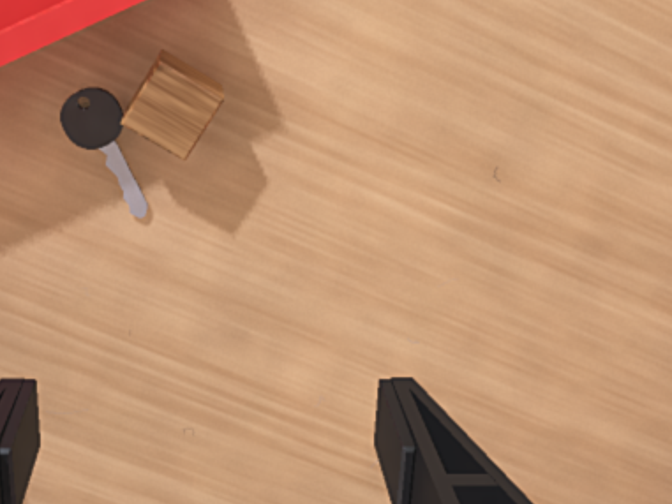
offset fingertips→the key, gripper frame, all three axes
left by 33mm, then up by 10mm, then forward by 126mm

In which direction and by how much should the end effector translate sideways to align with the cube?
left by 10mm

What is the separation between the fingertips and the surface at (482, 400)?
approx. 183mm

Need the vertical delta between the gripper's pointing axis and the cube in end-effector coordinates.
up by 25mm

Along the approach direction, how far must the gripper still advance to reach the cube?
approx. 108mm

